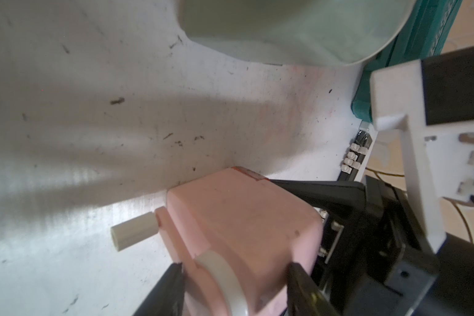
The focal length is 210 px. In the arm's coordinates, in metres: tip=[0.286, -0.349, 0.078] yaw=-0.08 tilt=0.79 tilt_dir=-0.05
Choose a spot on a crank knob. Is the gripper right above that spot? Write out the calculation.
Crank knob: at (132, 235)
Spot straight below the gripper: (235, 273)
Offset right in the image ≈ -0.026 m
Offset up in the image ≈ 0.005 m
Image right, in the arm's axes = (cos(yaw), sin(yaw)) = (cos(-0.08), sin(-0.08)) = (0.997, -0.080)
Image up, in the arm's axes = (-sin(yaw), cos(yaw)) = (0.080, 0.997)
Move = offset right × image right + offset up × image up = -0.026 × (0.997, -0.080) + 0.005 × (0.080, 0.997) = (-0.026, 0.007) m
Target = tip + move = (0.286, -0.349) + (-0.026, 0.007) = (0.260, -0.342) m
Length of the move = √((-0.026)² + 0.007²) = 0.027 m
Lined up (within 0.02 m)? 0.027 ≥ 0.02, so no
